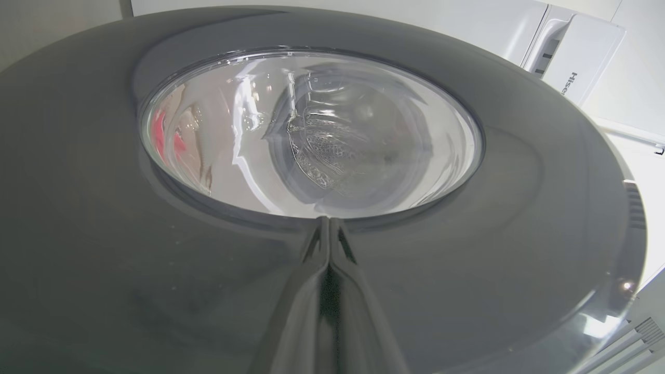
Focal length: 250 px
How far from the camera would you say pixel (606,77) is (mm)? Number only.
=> 392
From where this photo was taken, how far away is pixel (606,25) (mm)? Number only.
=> 352
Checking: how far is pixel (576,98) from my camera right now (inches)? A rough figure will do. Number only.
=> 16
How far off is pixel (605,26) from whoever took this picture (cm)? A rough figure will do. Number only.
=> 35
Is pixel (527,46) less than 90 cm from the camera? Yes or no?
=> Yes.
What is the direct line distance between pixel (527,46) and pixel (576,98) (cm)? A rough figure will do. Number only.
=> 14
